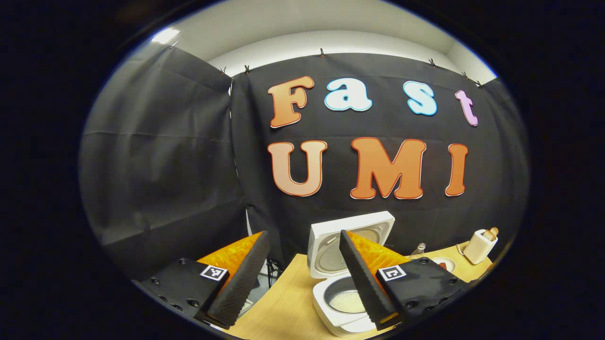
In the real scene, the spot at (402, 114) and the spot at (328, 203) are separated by 61.0 centimeters, point to point.
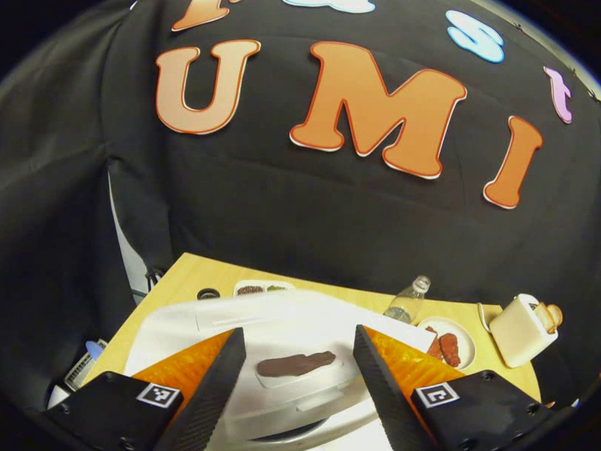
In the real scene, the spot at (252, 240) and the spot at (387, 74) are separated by 56.7 centimeters, point to point.
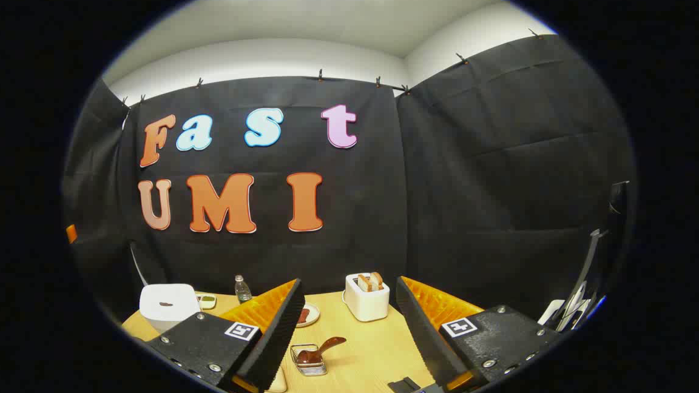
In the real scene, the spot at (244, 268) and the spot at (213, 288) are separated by 26.4 centimeters, point to point.
